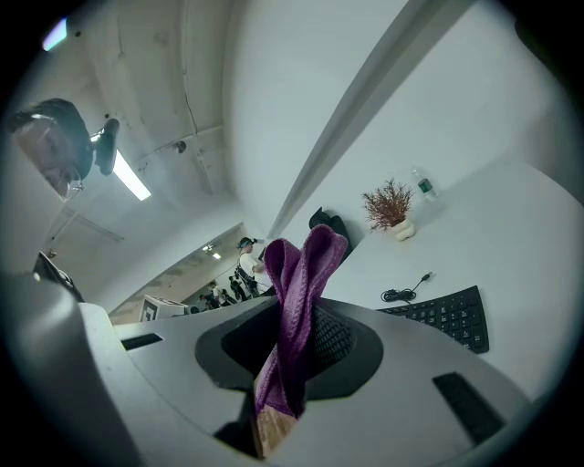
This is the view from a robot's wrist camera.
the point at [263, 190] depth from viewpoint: 1.76 m
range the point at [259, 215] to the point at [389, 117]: 2.18 m
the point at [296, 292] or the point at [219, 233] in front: the point at [296, 292]
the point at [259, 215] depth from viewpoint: 2.37 m
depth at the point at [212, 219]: 2.72 m
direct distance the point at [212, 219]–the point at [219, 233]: 0.37 m
